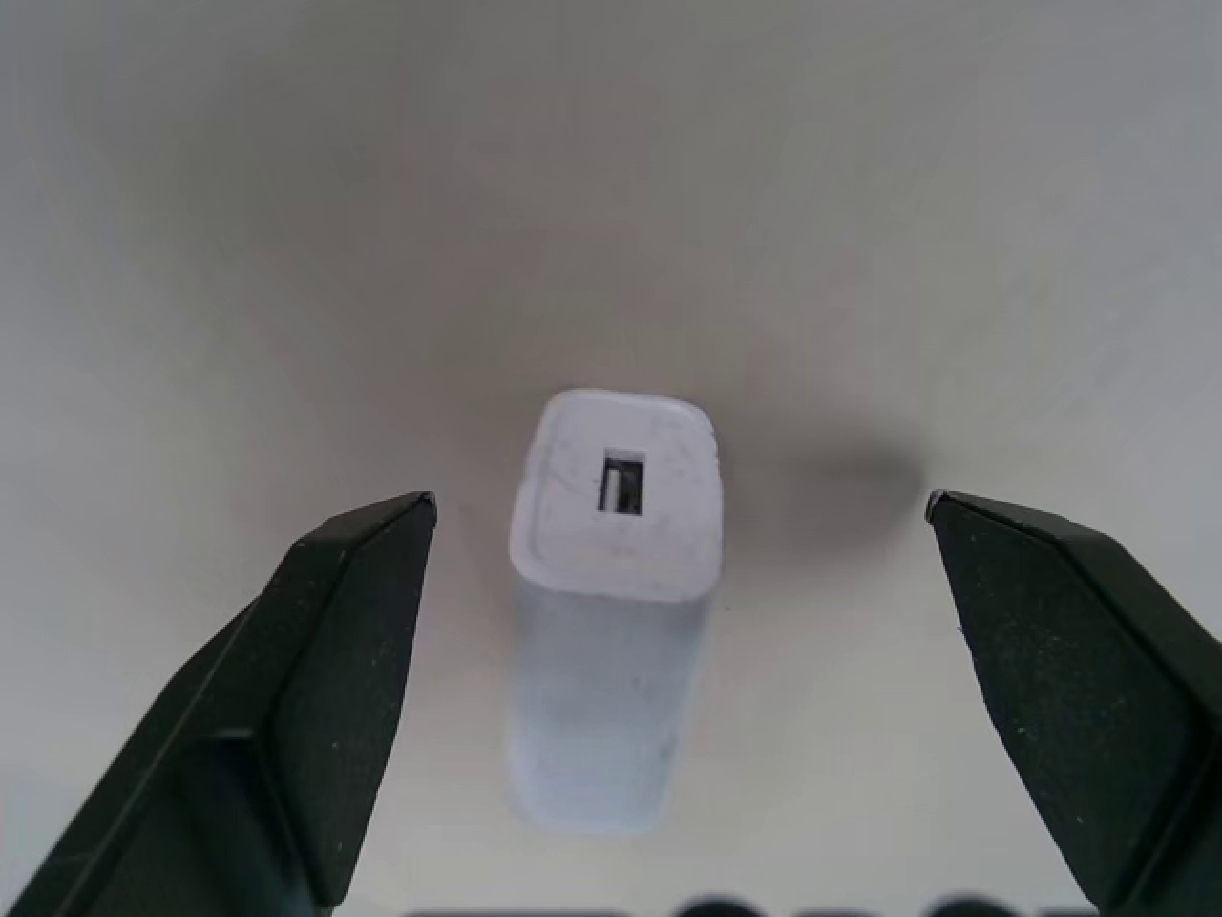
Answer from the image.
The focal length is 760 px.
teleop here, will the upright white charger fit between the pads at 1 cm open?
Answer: no
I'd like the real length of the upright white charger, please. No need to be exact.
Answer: 6 cm
